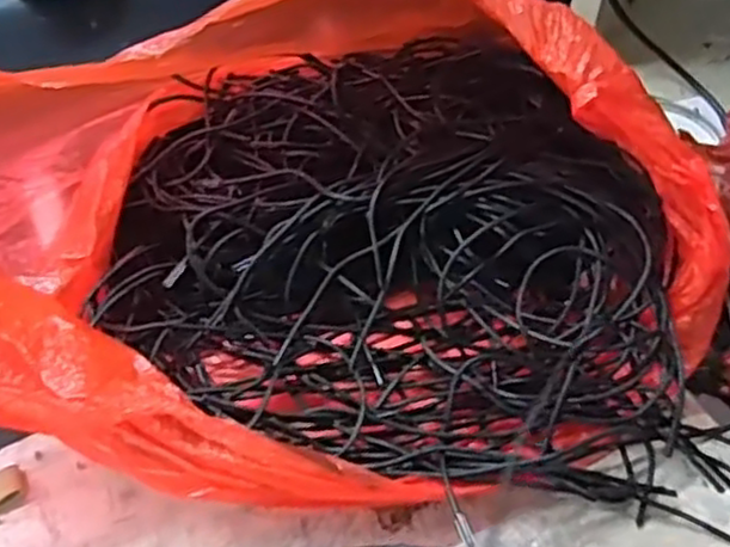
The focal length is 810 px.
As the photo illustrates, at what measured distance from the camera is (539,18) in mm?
363

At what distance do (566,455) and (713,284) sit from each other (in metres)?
0.106

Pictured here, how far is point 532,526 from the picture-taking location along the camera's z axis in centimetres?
37.5

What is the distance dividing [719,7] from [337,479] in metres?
0.557

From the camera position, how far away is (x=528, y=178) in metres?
0.422

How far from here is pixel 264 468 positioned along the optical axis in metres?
0.341

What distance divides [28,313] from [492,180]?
231 millimetres

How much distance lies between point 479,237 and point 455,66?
13.9 centimetres

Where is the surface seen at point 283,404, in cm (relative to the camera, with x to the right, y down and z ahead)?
(-3.8, 6.0, 38.9)

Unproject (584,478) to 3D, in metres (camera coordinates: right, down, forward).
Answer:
(0.098, 0.090, 0.378)

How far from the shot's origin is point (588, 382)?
1.315ft

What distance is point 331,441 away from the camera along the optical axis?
0.382m

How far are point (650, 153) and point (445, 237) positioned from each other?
0.110 meters

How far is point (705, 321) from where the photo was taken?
1.292ft

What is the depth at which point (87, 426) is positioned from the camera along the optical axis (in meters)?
0.331

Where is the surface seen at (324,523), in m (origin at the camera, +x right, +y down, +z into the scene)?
(-0.018, 0.108, 0.372)

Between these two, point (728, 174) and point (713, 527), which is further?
point (728, 174)

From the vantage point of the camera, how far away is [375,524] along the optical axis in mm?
372

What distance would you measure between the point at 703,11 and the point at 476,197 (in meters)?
0.388
